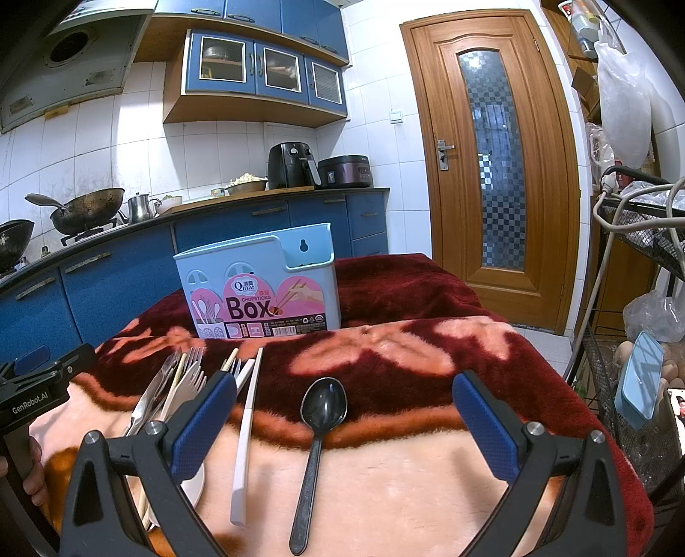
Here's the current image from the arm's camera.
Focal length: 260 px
Q1. Depth to the surface at 357,110, please. Reply in plain English.
A1. That's 54.5 inches.

Q2. What's the depth of the surface at 385,91 in this frame? Reply in plain English.
A2. About 48.3 inches.

Q3. Say which is nearer to the lens: the surface at 220,275 or the surface at 438,504. Reply in plain English.
A3. The surface at 438,504 is closer to the camera.

